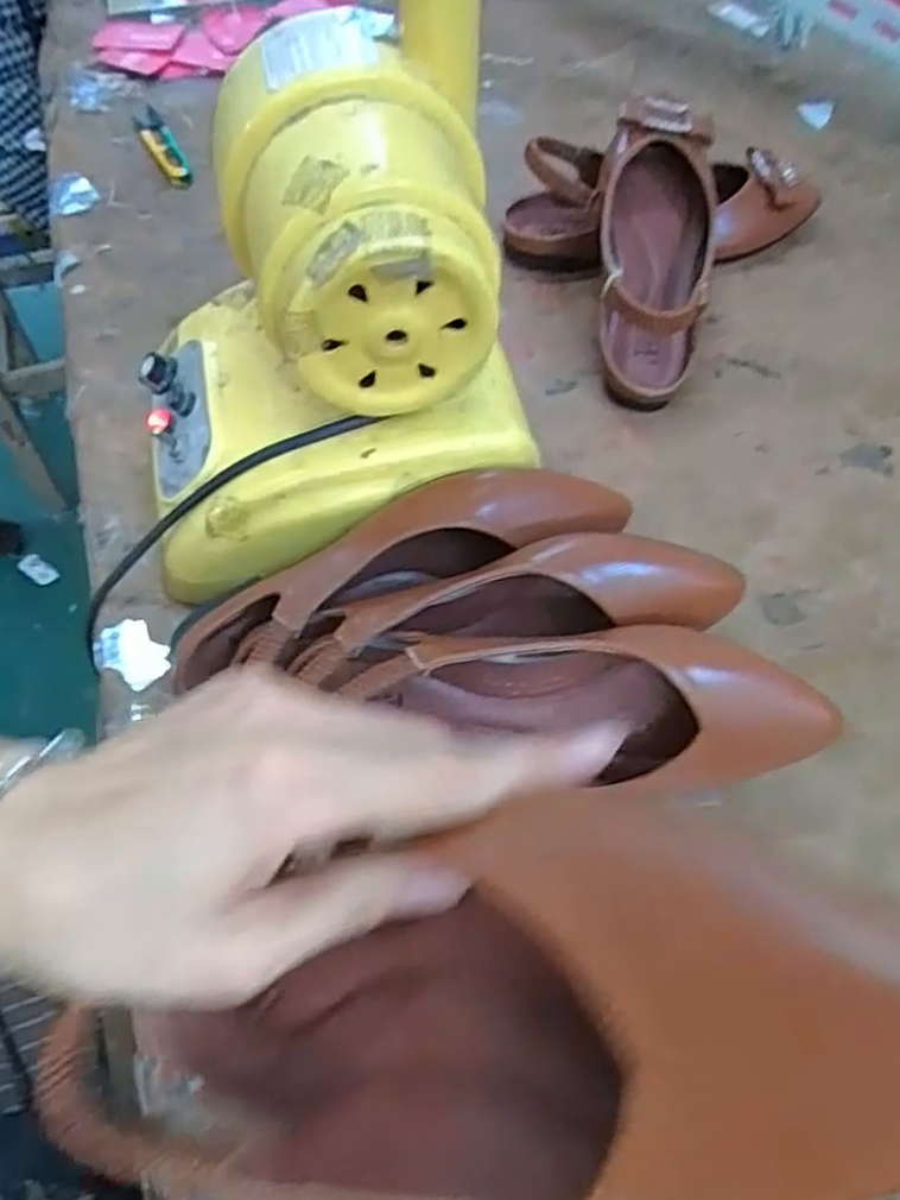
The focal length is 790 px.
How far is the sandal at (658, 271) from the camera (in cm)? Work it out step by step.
Edge pixels: (662, 98), (650, 409)
Real size across the line of sight ~ 20.0 cm
Apparent size = sqrt((662 - 650)**2 + (409 - 98)**2) = 311 px
Distance = focal length * real size / apparent size = 790 * 20.0 / 311 = 50.8 cm
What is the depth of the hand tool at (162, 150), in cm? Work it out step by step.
Edge pixels: (140, 110), (188, 185)
Real size across the line of sight ~ 7.3 cm
Apparent size = sqrt((188 - 140)**2 + (185 - 110)**2) = 89 px
Distance = focal length * real size / apparent size = 790 * 7.3 / 89 = 64.8 cm
